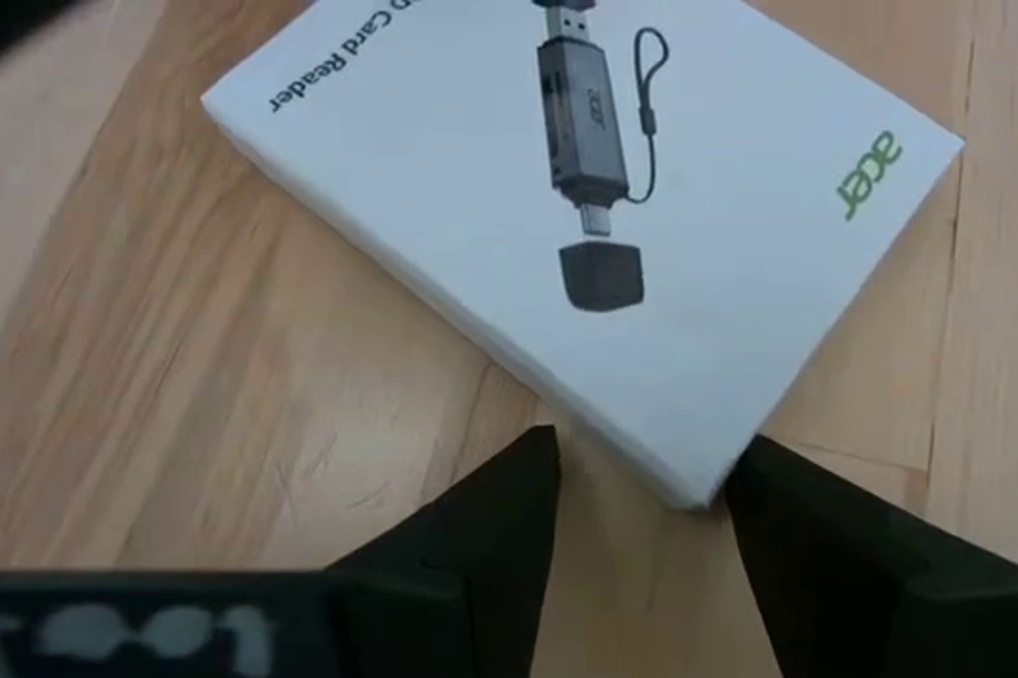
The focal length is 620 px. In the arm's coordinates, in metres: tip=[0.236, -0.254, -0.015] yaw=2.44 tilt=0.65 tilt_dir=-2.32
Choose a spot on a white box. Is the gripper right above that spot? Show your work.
White box: pixel (379, 107)
Spot straight below the gripper: (645, 457)
Error right in the image ≈ -0.047 m
Error up in the image ≈ 0.056 m
Image right, in the arm's axes = (cos(yaw), sin(yaw)) = (cos(2.44), sin(2.44)) = (-0.764, 0.645)
Image up, in the arm's axes = (-sin(yaw), cos(yaw)) = (-0.645, -0.764)
Move = error right × image right + error up × image up = -0.047 × (-0.764, 0.645) + 0.056 × (-0.645, -0.764) = (0.000, -0.073) m
Goal = tip + move = (0.236, -0.254) + (0.000, -0.073) = (0.236, -0.327) m
Length of the move = √(0.000² + (-0.073)²) = 0.073 m
Lined up (within 0.02 m)? 0.073 ≥ 0.02, so no
